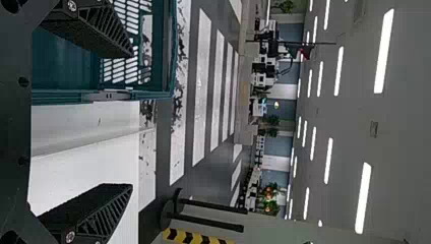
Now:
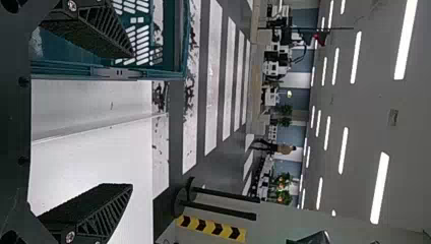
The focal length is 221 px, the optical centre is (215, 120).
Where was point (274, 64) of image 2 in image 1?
[262, 76]
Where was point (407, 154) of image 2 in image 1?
[387, 164]
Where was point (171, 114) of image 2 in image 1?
[159, 124]
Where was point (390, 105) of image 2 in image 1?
[371, 117]
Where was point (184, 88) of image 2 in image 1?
[172, 99]
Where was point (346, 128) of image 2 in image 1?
[330, 138]
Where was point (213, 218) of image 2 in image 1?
[200, 230]
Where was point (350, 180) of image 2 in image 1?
[335, 190]
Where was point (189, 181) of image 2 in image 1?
[176, 192]
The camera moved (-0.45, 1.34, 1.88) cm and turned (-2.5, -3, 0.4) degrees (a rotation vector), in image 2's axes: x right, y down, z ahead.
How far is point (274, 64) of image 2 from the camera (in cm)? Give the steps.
Same point in image 1: (262, 76)
Lens distortion: small
With the camera's turn undone = (262, 76) rotated by (2.5, 3, -0.4) degrees = (274, 65)
Shift in y = 65 − 64 = 1 px, too small to triangulate
Estimated depth ≈ 861.6 cm
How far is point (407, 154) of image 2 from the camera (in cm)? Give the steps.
Same point in image 1: (387, 164)
Lens distortion: small
With the camera's turn undone = (387, 164) rotated by (2.5, 3, -0.4) degrees = (405, 154)
Shift in x = 405 − 407 = -2 px, too small to triangulate
Estimated depth ≈ 291.7 cm
